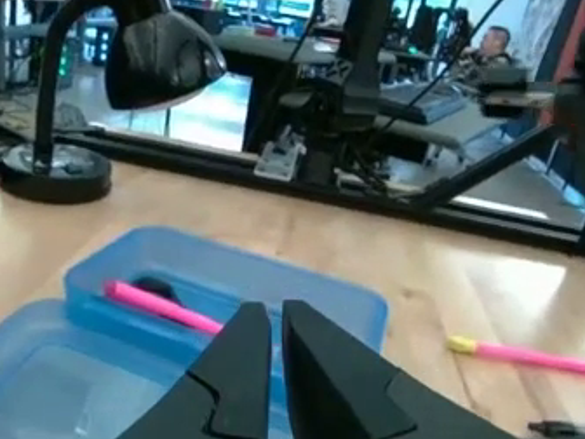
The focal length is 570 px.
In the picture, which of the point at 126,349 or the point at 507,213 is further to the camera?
the point at 507,213

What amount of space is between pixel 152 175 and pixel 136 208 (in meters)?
0.14

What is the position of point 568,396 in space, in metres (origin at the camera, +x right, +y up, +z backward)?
(0.211, -0.137, -0.465)

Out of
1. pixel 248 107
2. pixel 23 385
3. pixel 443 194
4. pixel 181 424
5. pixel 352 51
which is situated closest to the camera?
pixel 181 424

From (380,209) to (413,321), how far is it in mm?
299

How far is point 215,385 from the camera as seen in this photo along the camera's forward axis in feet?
0.23

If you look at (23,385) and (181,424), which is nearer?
(181,424)

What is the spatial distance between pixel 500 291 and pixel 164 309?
1.258 feet

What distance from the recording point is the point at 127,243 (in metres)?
0.48

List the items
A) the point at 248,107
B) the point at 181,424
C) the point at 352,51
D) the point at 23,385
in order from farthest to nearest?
the point at 248,107 > the point at 352,51 > the point at 23,385 > the point at 181,424

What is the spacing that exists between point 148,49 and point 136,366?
13.29 inches

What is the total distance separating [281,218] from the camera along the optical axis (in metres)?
0.71

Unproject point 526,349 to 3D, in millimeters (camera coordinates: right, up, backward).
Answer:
(202, -114, -522)

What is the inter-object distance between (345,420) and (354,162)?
80.4 cm

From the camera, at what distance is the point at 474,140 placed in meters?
1.13

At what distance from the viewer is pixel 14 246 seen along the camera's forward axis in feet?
1.62

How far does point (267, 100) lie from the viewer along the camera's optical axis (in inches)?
49.58

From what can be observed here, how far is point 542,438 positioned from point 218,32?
1.15 m

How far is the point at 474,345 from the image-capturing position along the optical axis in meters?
0.50

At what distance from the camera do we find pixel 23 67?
15.689 feet

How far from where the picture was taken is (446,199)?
0.82 meters

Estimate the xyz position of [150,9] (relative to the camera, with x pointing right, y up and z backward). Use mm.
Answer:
(-143, 211, -551)
